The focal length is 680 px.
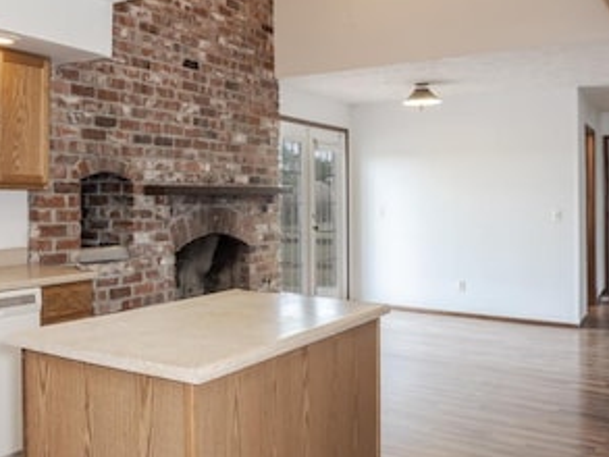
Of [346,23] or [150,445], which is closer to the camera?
[150,445]

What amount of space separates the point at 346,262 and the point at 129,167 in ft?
14.0

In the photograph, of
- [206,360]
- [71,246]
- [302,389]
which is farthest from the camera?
[71,246]

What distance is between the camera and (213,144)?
4.99 metres

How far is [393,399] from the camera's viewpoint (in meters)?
4.55

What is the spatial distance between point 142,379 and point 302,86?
5100 mm

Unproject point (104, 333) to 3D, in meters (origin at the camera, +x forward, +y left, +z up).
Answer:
(1.98, 0.60, -0.31)

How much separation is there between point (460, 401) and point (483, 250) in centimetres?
325

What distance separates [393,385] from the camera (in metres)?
4.88

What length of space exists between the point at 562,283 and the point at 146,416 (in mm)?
6150

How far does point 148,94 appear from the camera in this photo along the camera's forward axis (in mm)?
4310

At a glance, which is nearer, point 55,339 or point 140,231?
point 55,339

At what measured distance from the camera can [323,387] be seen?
2247 mm

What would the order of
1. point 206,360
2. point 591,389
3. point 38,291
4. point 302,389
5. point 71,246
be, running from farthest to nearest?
point 591,389
point 71,246
point 38,291
point 302,389
point 206,360

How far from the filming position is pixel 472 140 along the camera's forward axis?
756 cm

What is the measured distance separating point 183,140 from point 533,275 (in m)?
4.19

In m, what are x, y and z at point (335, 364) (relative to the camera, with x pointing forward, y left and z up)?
(2.33, -0.09, -0.45)

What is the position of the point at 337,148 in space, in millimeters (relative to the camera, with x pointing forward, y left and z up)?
(7894, -339, 920)

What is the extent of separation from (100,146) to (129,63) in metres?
0.59

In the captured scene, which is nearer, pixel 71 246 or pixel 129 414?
pixel 129 414

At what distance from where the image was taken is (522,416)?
4322 mm

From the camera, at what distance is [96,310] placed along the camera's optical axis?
3921 mm

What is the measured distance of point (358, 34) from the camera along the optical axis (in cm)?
542
